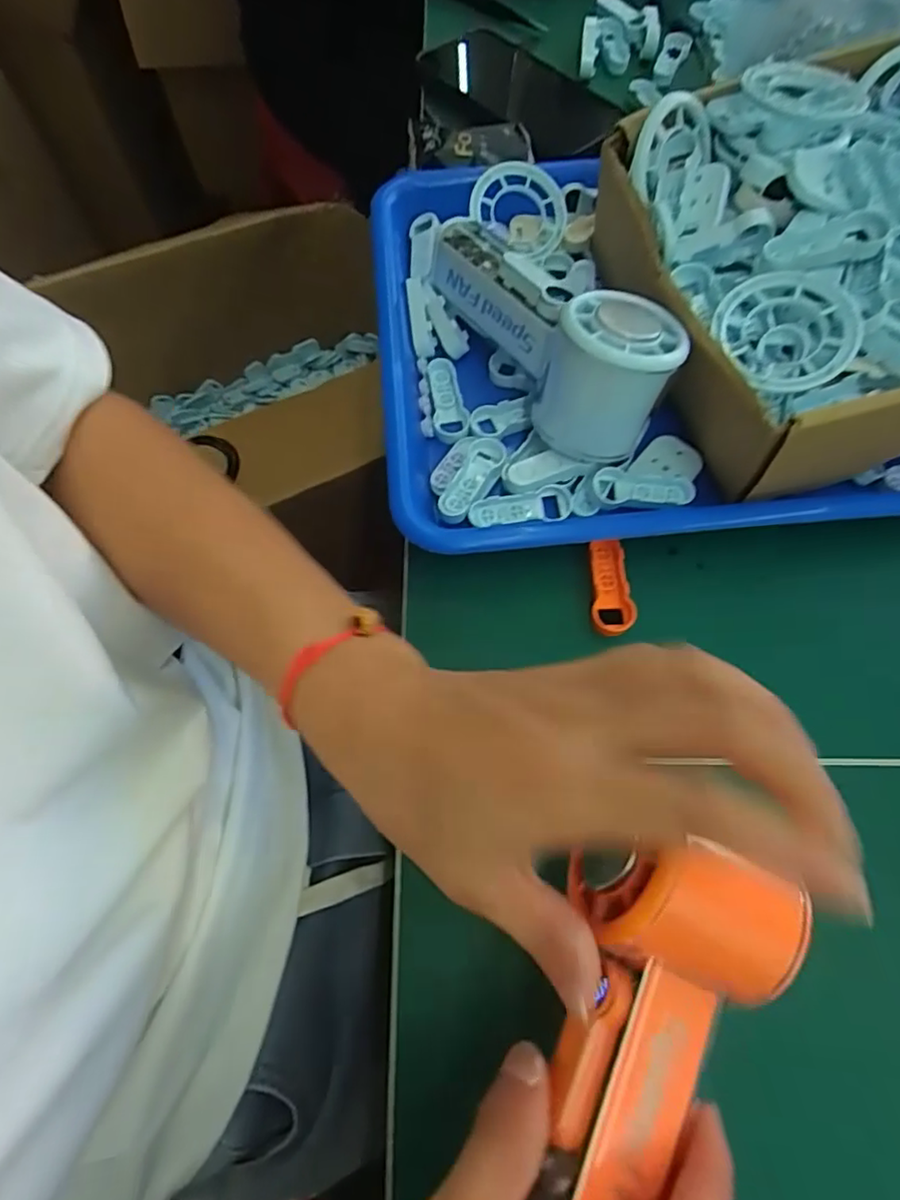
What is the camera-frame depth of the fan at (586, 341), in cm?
29.8
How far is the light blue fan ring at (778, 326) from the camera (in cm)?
25.5
